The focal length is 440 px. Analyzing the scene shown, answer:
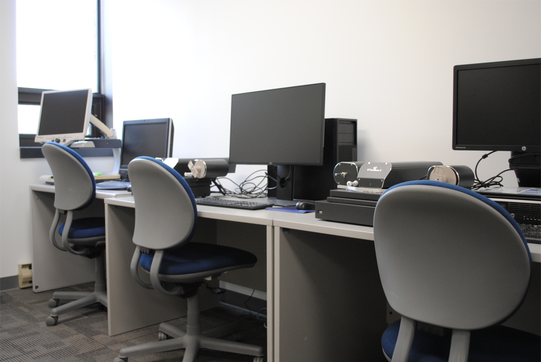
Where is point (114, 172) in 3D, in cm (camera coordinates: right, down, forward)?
(-115, -6, 322)

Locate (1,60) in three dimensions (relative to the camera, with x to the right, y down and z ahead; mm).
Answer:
(-1884, -842, 3061)

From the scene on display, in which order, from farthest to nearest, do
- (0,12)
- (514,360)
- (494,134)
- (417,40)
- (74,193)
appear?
(0,12) → (74,193) → (417,40) → (494,134) → (514,360)

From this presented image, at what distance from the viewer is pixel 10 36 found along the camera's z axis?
3.08m

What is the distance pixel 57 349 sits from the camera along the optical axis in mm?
2172

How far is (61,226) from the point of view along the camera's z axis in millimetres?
2643

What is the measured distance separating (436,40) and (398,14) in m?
0.24

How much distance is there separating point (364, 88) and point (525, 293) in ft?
4.72

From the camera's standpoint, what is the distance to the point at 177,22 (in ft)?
10.5

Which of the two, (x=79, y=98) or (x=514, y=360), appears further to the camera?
(x=79, y=98)

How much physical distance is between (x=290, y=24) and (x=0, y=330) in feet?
7.67

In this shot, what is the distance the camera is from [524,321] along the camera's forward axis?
1.72 meters

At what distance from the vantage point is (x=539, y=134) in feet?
4.52

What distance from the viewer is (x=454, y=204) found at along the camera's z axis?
0.90 m

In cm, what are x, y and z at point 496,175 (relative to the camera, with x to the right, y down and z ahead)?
(89, -2, 171)

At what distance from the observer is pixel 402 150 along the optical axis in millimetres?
2041

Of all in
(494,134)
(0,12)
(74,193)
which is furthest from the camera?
(0,12)

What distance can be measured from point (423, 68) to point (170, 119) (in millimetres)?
1536

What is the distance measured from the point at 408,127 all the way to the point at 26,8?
3.28 m

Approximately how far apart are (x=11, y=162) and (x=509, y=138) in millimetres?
3116

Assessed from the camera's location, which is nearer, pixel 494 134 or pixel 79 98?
pixel 494 134

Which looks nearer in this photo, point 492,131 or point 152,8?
point 492,131

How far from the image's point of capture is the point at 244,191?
8.59ft
